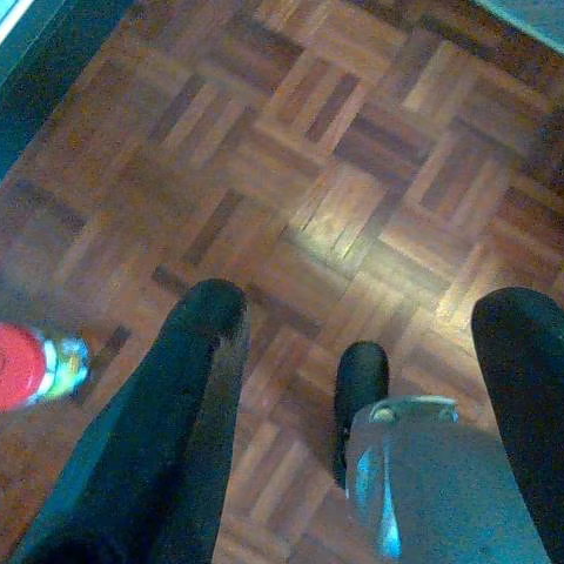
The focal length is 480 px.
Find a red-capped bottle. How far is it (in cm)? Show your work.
Pixel: (4, 367)
Edge pixels: (21, 327), (21, 405)
Span in pixels = 405 - 327 = 78 px
Real span ≈ 9.2 cm
Depth = focal length · real span / span in pixels = 480 · 9.2 / 78 = 56.6 cm
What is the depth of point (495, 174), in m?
0.694
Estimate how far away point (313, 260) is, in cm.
67.2
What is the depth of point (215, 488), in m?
0.075
